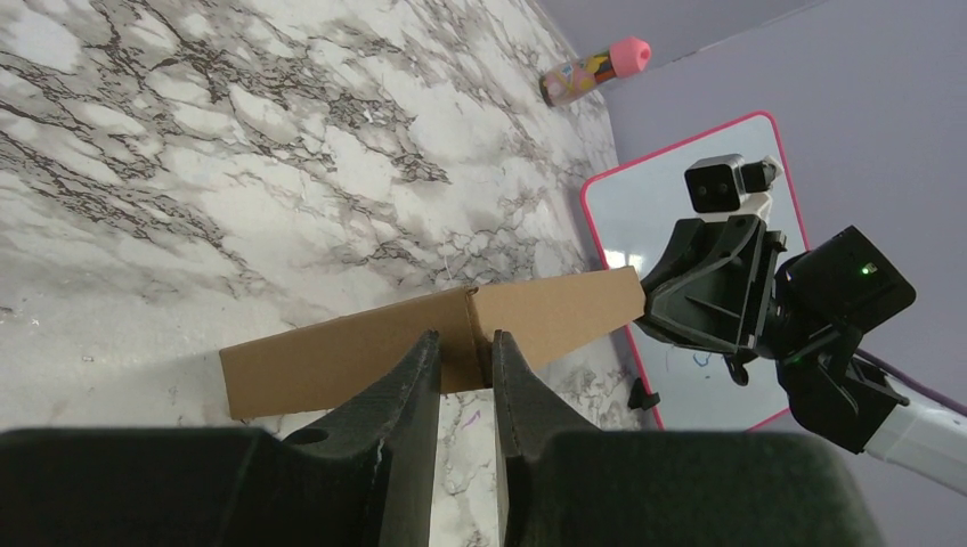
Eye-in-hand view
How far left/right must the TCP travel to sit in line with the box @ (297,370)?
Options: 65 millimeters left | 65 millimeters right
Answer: 65 millimeters left
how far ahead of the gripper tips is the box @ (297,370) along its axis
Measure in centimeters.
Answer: 1.3 centimeters
